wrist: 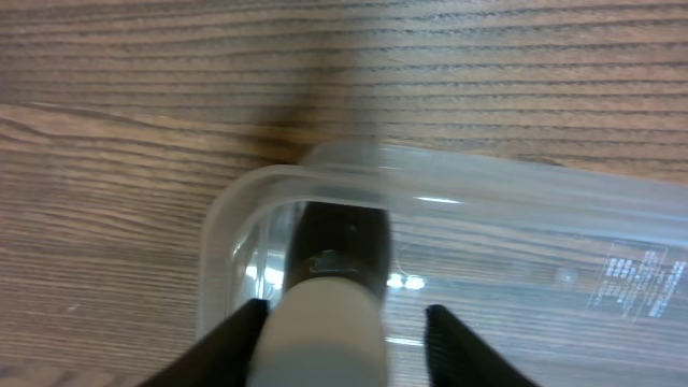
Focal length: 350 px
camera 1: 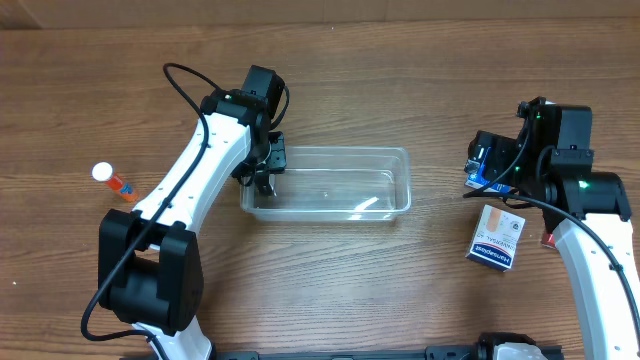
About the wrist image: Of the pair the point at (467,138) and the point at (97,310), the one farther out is the point at (97,310).
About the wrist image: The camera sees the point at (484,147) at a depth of 16.9 centimetres.
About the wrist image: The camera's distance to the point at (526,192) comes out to 17.6 centimetres.
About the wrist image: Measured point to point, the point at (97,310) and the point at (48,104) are 11.6 centimetres apart.
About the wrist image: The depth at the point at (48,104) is 16.4 centimetres.
